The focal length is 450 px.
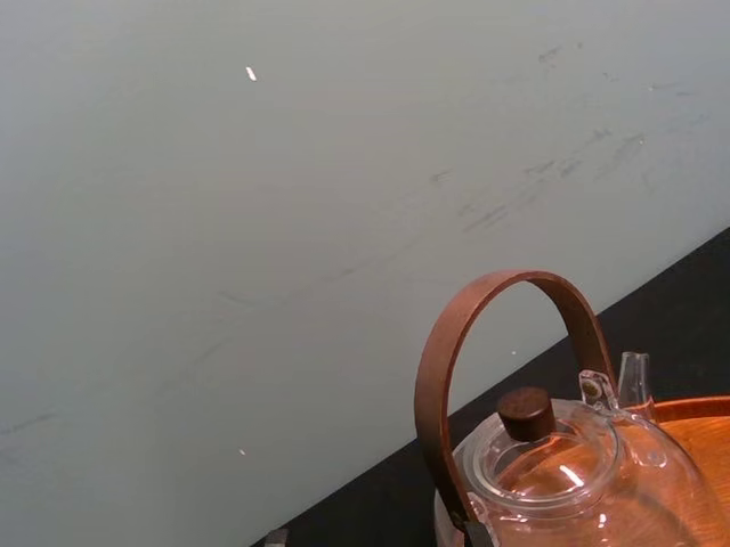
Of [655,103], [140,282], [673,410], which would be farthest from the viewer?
[655,103]

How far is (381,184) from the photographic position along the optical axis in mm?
398

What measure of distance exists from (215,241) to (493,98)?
0.28m

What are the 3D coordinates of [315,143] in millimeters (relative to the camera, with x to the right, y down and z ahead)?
(-45, -109, 376)

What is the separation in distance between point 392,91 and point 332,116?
5.8cm

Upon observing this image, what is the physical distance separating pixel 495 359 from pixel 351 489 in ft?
0.61

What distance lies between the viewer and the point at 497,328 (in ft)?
1.47

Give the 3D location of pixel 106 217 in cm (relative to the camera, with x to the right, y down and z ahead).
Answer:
(-20.1, -4.4, 34.5)

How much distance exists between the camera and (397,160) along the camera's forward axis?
0.40 meters

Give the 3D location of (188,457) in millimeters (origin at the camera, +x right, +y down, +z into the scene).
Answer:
(-157, 161, 392)

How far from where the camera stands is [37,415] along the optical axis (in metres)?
0.36

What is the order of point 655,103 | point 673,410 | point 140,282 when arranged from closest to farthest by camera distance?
point 673,410, point 140,282, point 655,103

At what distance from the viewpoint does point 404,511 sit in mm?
359

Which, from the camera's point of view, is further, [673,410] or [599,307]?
[599,307]

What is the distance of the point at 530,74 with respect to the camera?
422mm

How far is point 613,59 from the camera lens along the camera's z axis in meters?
0.45

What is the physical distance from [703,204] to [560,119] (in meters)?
0.22

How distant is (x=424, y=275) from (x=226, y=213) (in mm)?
184

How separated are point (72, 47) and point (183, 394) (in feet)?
0.91

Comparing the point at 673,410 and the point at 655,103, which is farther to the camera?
the point at 655,103

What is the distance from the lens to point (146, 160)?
34.5 centimetres

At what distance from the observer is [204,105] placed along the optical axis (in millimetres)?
349
